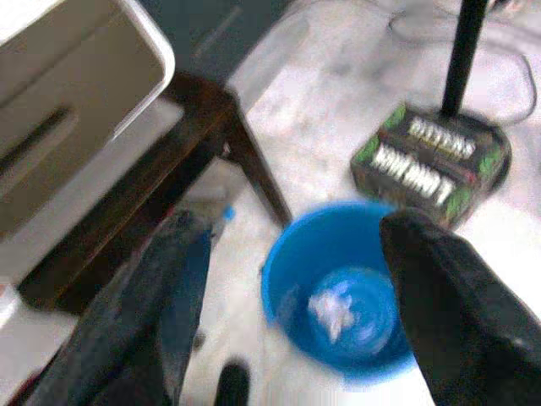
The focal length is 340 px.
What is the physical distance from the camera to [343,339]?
0.69m

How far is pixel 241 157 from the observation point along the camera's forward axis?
1.979 feet

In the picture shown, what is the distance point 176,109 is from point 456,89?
20.91 inches

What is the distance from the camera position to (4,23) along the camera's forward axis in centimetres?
28.7

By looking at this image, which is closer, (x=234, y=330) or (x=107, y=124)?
(x=107, y=124)

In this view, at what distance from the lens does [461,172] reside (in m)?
0.64

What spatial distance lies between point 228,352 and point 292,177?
45.7cm

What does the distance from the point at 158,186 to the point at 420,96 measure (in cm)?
75.8

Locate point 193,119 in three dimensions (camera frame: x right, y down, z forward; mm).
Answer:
(-114, -119, 496)

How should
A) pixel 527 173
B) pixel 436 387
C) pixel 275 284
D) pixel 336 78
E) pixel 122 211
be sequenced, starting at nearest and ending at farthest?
pixel 436 387
pixel 122 211
pixel 275 284
pixel 527 173
pixel 336 78

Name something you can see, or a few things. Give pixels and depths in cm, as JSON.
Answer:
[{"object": "round blue plastic bucket", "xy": [291, 253], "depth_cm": 59.6}]

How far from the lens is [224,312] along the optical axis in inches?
31.29

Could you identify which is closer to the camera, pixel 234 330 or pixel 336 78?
pixel 234 330

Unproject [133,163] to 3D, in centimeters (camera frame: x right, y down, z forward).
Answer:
(-19.4, -5.2, 47.5)

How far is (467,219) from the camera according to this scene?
0.74 meters

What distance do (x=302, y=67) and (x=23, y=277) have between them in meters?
0.95

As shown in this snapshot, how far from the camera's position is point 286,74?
110.4cm

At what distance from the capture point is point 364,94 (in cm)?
97.1
